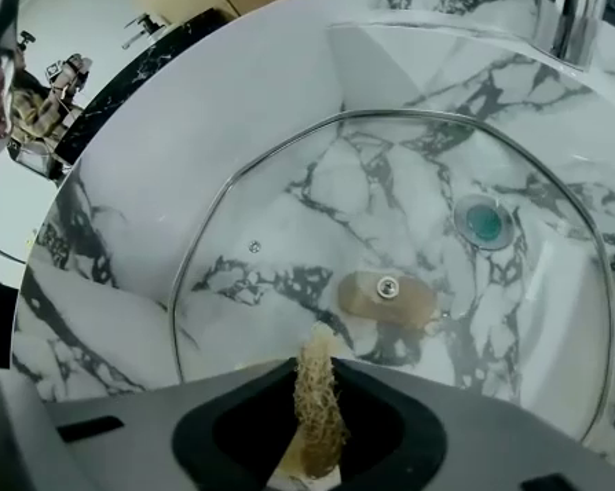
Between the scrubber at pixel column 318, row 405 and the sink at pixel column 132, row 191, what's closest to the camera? That's the scrubber.
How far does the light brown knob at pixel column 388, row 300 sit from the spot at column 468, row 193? I get 0.144 m.
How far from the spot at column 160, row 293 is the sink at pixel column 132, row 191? It's about 0.109 m.
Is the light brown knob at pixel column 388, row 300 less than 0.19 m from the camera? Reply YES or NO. YES.
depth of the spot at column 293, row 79 Maybe 0.168 m.
